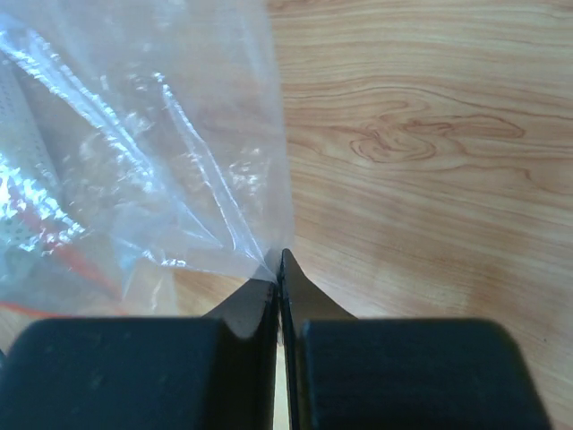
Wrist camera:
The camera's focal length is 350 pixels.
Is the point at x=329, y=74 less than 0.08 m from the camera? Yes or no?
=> no
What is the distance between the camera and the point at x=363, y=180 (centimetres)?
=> Somewhere near 19.4 cm.
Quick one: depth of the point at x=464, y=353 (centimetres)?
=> Estimated at 3.1 cm.
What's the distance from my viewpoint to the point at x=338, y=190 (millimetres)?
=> I'd estimate 202 mm.
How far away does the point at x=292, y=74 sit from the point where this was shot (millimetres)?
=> Somewhere near 221 mm.
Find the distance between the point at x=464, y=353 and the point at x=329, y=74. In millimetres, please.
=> ~200 mm
